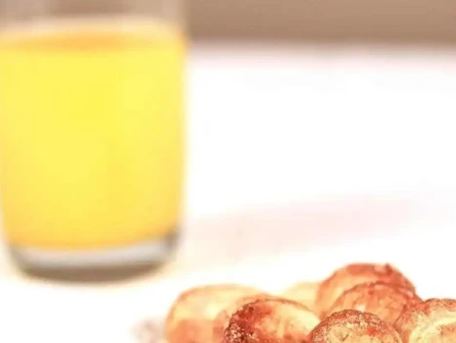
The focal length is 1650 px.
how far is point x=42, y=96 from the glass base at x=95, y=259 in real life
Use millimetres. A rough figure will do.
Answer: 63 mm.
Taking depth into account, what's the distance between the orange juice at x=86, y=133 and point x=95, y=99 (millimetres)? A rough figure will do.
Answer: 13 mm.
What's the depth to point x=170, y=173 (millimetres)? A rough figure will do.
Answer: 620 mm.
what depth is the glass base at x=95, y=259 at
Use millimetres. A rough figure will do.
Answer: 606 mm.
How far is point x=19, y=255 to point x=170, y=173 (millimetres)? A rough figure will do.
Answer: 64 mm.
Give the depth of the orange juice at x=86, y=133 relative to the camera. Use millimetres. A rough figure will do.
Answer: 597 mm.
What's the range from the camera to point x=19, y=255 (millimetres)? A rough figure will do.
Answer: 613 mm.
